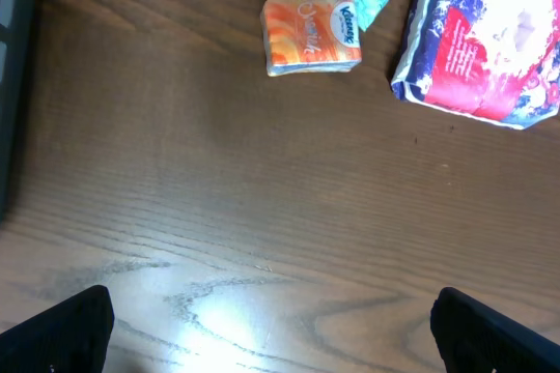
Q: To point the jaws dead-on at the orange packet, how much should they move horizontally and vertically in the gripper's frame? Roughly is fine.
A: right 1 in, up 3 in
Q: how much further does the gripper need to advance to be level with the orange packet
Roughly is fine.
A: 8 in
